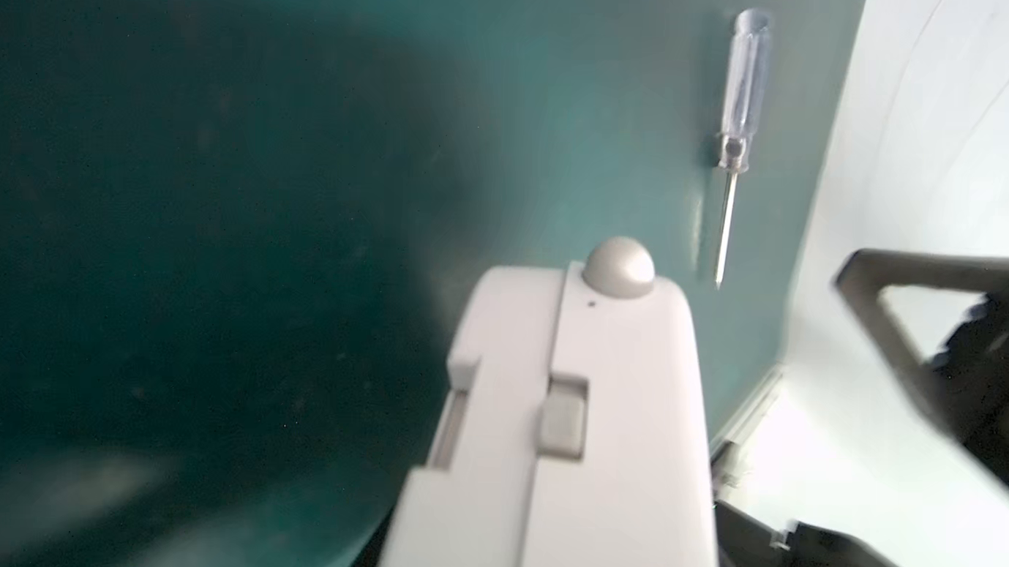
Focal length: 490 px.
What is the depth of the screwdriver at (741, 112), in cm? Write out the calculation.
Actual size ≈ 15.0 cm
Endpoints: (719, 287), (755, 8)
Size in the image = √((755 - 719)² + (287 - 8)²) = 281 px
Depth = focal length · actual size / size in the image = 490 · 15.0 / 281 = 26.2 cm
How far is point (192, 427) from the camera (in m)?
0.09
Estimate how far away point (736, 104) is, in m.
0.25
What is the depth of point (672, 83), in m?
0.20
